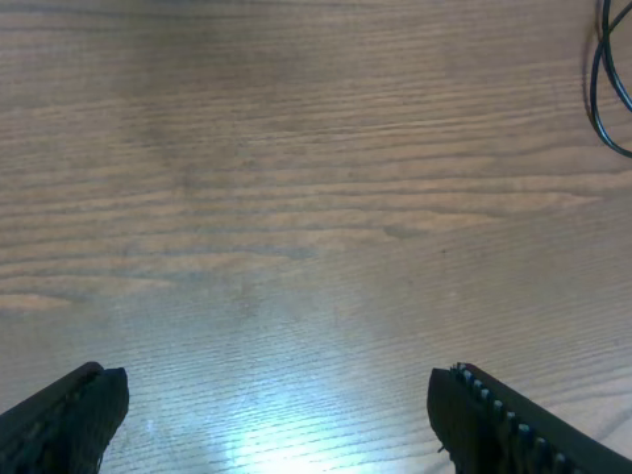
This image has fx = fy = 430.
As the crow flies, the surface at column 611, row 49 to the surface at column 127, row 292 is 18.5 in.
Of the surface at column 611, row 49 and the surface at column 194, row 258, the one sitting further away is the surface at column 611, row 49.
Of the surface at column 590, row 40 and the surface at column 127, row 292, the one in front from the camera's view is the surface at column 127, row 292.
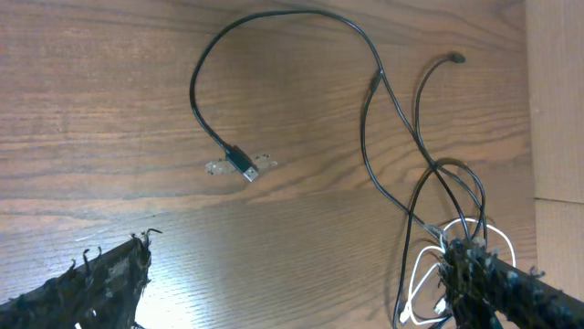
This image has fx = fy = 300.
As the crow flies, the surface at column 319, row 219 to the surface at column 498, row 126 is 13.8 in.
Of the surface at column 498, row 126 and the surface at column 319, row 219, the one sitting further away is the surface at column 498, row 126.
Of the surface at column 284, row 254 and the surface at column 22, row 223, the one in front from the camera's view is the surface at column 22, row 223.
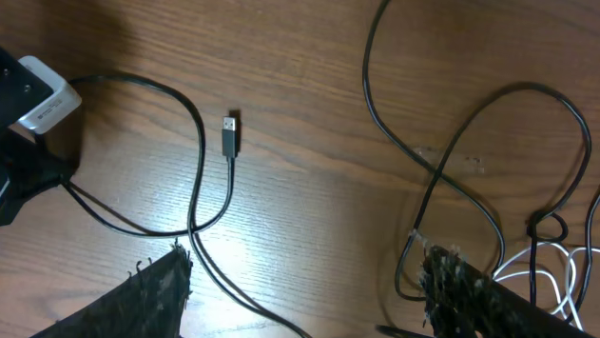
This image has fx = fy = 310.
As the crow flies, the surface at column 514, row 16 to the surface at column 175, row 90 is 12.9 in.
